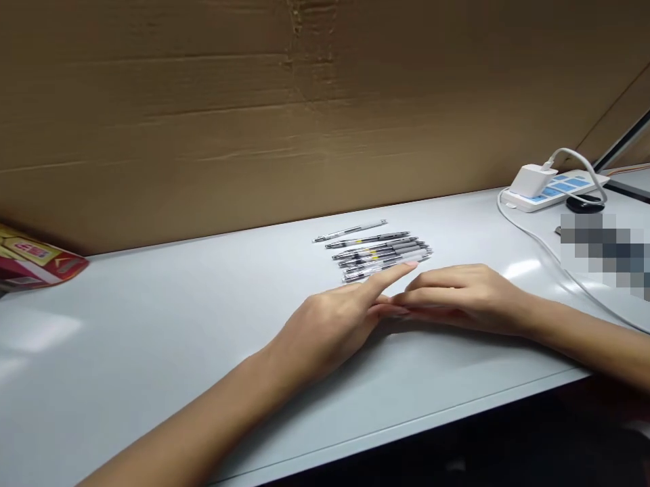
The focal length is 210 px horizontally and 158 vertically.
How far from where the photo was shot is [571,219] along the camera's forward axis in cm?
28.6

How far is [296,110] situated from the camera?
30.2 cm

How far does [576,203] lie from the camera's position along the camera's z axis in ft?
0.982

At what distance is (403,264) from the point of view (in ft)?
0.576

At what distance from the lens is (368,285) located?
165mm

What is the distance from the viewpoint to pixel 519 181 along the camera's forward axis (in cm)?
32.6

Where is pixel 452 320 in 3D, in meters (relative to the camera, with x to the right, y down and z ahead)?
(0.118, 0.096, 0.179)

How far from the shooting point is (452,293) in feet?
0.518

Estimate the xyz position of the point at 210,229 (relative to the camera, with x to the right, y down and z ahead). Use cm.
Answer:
(-19.9, -3.3, 43.4)

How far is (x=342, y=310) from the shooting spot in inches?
6.41

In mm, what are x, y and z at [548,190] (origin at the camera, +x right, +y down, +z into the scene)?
(411, -131, 322)

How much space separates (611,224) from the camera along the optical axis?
256 millimetres

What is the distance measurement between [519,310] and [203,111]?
17.60 inches
